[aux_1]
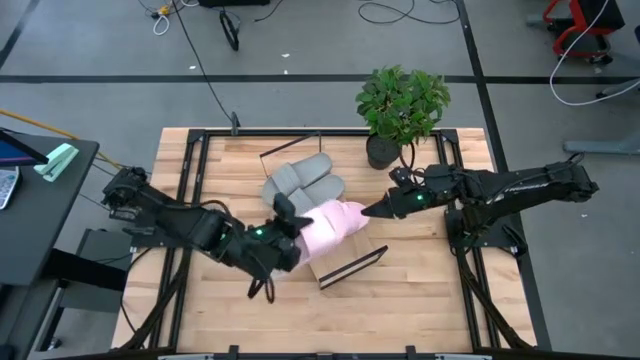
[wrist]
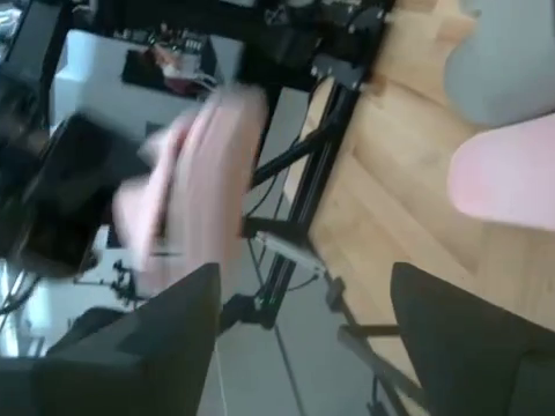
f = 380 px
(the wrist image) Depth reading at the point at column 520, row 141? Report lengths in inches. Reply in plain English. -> The distance between the lens and the point at column 520, row 141 is 11.0 inches.
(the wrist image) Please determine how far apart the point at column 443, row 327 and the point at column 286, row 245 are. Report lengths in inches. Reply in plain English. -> In the real scene, the point at column 443, row 327 and the point at column 286, row 245 are separated by 25.7 inches, point to point.
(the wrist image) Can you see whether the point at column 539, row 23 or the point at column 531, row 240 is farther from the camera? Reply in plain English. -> As for the point at column 539, row 23 and the point at column 531, row 240, the farther away is the point at column 531, row 240.
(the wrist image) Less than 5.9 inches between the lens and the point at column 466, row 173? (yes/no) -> no
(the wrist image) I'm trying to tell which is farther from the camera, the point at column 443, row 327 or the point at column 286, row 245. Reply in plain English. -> Between the point at column 286, row 245 and the point at column 443, row 327, the one that lies farther from the camera is the point at column 286, row 245.
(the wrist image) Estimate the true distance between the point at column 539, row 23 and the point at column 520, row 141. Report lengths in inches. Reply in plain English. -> A string stretched from the point at column 539, row 23 to the point at column 520, row 141 would measure 3.2 inches.
